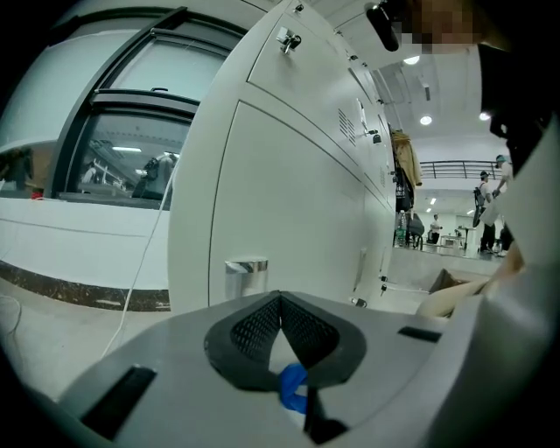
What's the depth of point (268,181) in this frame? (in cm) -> 11.9
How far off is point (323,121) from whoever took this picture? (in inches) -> 6.5
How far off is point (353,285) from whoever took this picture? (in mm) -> 271
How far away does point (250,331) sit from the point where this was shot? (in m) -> 0.067
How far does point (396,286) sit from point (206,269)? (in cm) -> 128.0
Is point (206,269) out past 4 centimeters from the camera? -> yes
